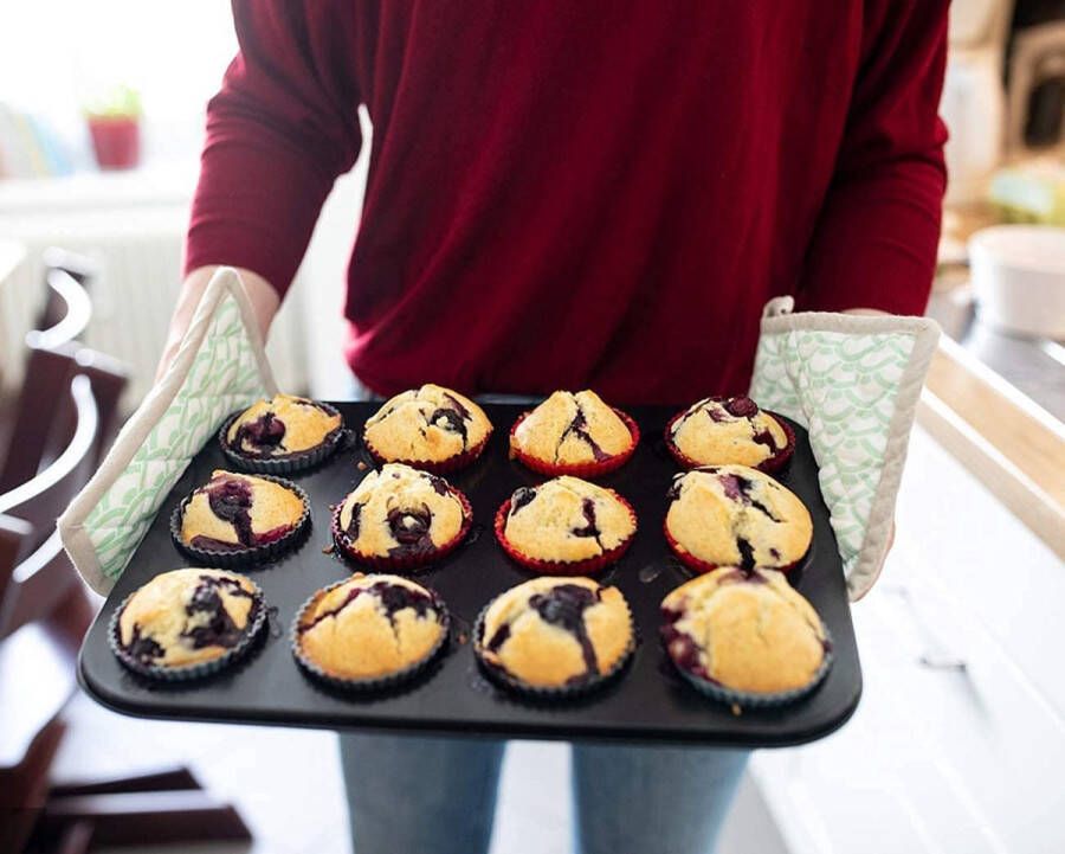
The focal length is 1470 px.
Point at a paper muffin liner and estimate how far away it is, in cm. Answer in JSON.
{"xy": [755, 695], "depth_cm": 66.6}
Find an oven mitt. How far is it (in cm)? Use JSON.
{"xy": [169, 431], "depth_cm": 78.6}
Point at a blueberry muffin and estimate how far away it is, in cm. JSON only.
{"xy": [744, 636], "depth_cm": 67.7}
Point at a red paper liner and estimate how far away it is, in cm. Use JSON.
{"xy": [408, 558], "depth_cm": 76.0}
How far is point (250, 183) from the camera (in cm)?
85.9
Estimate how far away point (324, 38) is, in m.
0.829
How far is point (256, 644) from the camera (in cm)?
70.7
